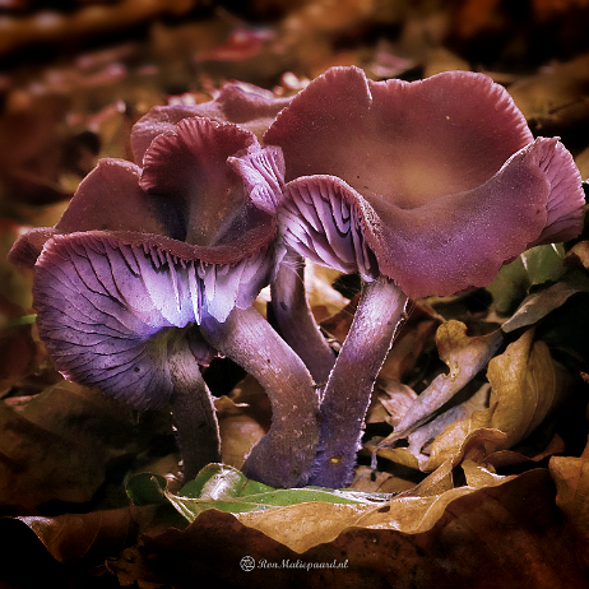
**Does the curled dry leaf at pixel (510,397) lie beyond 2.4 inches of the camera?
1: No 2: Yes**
2

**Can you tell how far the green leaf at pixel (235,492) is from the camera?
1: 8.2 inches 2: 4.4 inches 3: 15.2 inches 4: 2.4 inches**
2

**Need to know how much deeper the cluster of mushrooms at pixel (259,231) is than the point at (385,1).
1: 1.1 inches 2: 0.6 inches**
1

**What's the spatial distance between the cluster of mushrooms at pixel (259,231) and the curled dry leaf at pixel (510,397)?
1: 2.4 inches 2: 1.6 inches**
2

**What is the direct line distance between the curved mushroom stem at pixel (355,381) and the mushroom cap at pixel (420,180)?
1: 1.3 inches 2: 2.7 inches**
1

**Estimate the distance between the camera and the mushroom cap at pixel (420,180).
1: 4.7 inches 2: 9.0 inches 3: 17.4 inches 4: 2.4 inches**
1

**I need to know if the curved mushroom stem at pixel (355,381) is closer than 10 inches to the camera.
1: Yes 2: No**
1

